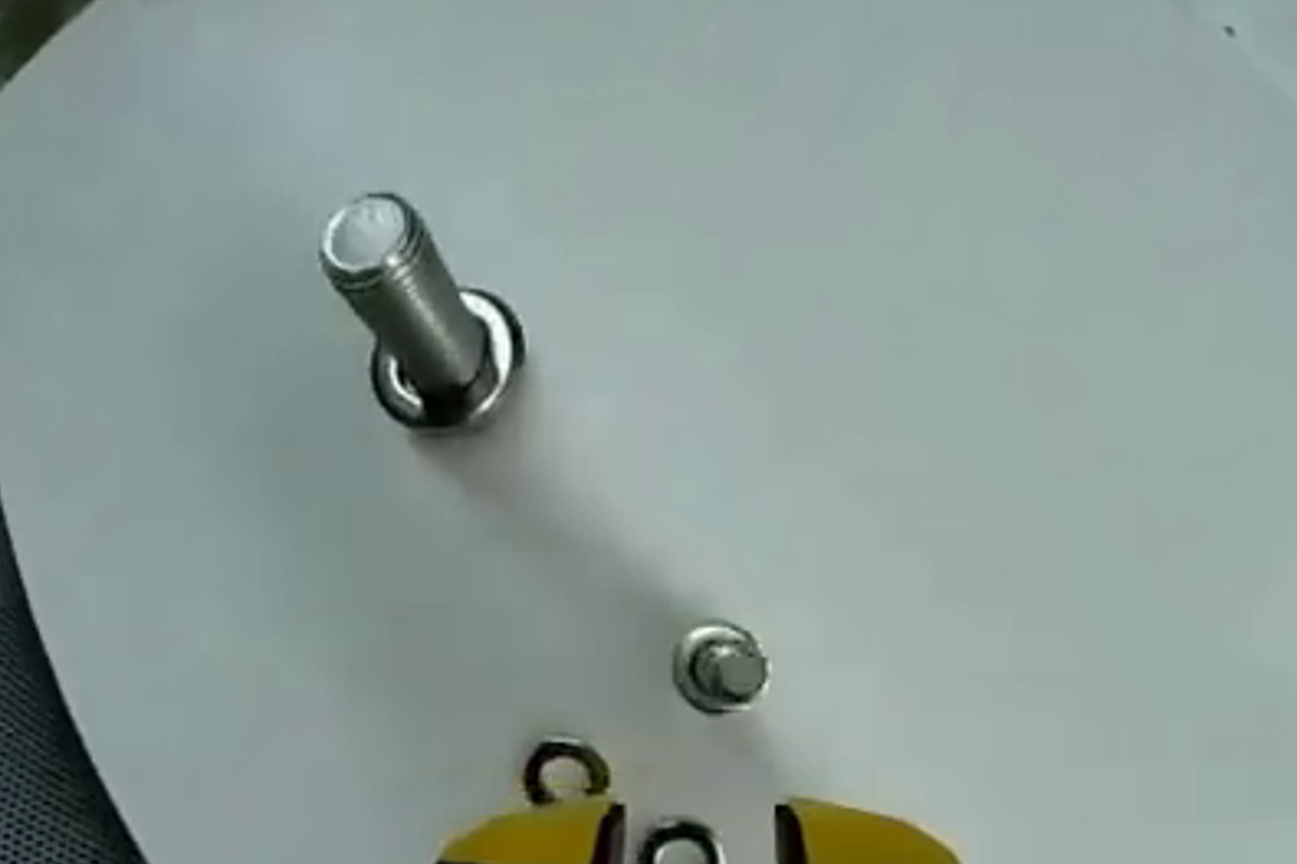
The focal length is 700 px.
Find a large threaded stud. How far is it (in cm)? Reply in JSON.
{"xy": [408, 303], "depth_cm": 11.5}
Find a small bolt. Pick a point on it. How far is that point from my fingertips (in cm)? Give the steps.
Where the fingertips would meet: at (726, 786), depth ~ 12.8 cm
Small bolt: at (720, 668), depth ~ 15.3 cm
Forward = object depth - fingertip depth = 15.3 - 12.8 = 2.5 cm
Right of the fingertips ~ 0.0 cm
Down from the fingertips ~ -1.8 cm
Total distance = sqrt(forward**2 + right**2 + down**2) = sqrt(2.5**2 + 0.0**2 + (-1.8)**2) = 3.1 cm
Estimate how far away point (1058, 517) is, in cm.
16.1
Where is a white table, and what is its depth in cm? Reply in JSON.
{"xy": [1045, 202], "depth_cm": 18.4}
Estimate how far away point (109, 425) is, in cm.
16.7
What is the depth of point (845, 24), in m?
0.201
